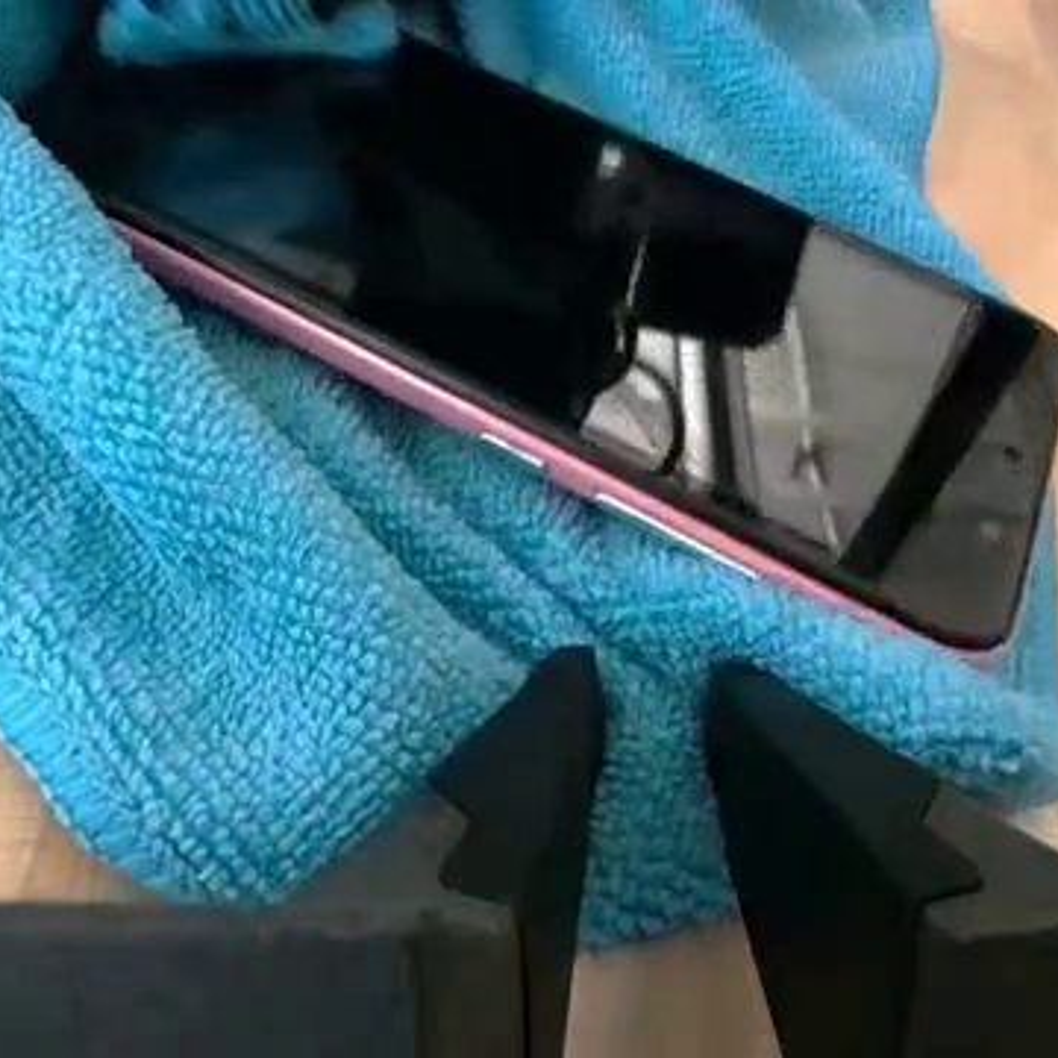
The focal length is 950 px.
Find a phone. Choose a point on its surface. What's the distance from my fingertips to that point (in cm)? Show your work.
Where the fingertips would meet: at (651, 701), depth ≈ 11.0 cm
Phone: at (742, 377), depth ≈ 12.7 cm
Forward = object depth − fingertip depth = 12.7 − 11.0 = 1.7 cm
Right of the fingertips ≈ 1.4 cm
Down from the fingertips ≈ -4.0 cm
Distance = √(forward² + right² + down²) = √(1.7² + 1.4² + (-4.0)²) = 4.6 cm
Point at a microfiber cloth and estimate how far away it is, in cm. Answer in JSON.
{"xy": [233, 583], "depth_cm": 10.0}
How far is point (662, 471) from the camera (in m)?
0.12
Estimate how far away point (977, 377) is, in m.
0.14
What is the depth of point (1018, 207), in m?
0.17
